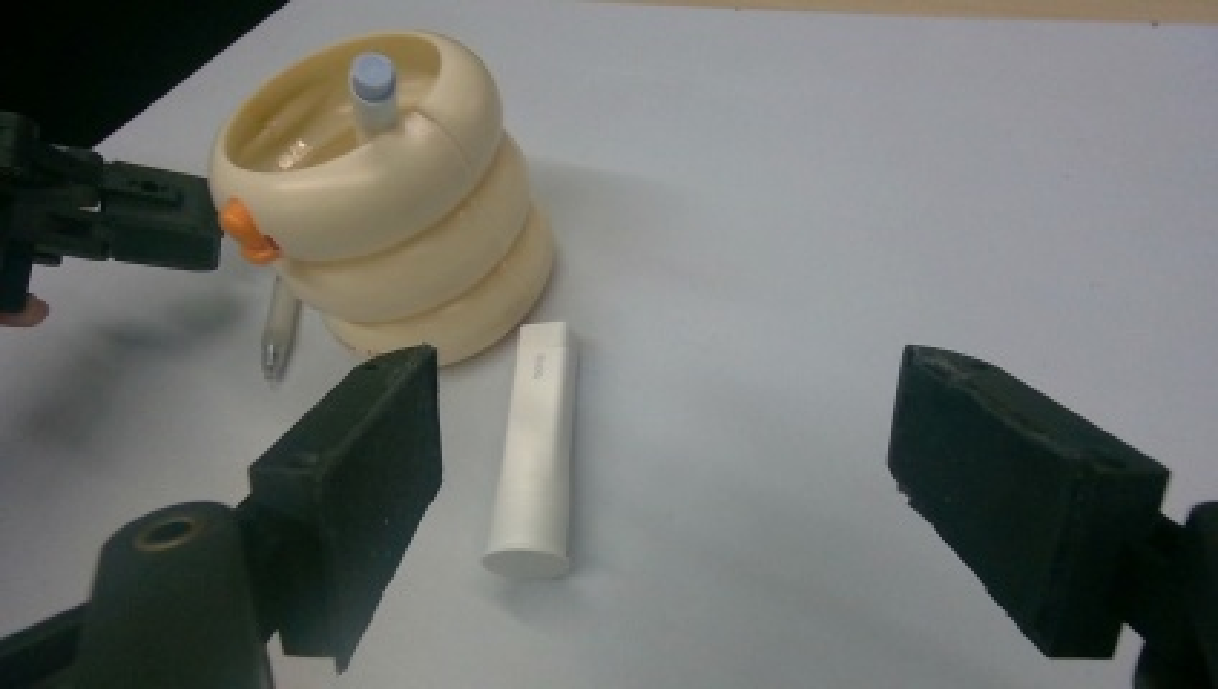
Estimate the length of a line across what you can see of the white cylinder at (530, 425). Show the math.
Physical size: about 8.8 cm
Edge pixels: (526, 578), (534, 326)
Size in pixels = sqrt((534 - 526)^2 + (578 - 326)^2) = 252 px
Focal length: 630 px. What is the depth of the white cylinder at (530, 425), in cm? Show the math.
Distance from the camera = focal length * physical size / size in pixels = 630 * 8.8 / 252 = 22.0 cm
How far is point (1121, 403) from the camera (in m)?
0.188
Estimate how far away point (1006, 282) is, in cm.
22.1
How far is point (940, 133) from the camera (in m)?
0.271
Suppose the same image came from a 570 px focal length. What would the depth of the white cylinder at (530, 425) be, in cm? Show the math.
Distance from the camera = focal length * physical size / size in pixels = 570 * 8.8 / 252 = 19.9 cm
